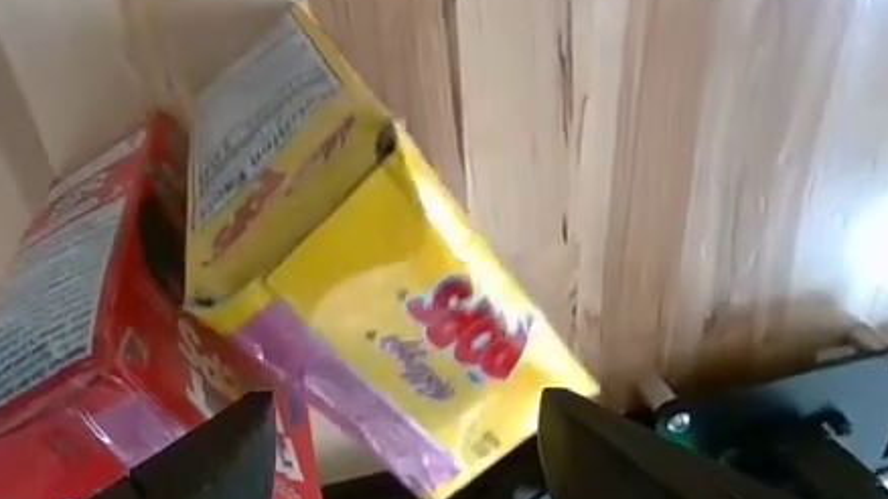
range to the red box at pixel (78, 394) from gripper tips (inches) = 2
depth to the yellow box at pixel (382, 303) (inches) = 4
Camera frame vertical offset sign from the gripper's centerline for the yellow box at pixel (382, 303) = up
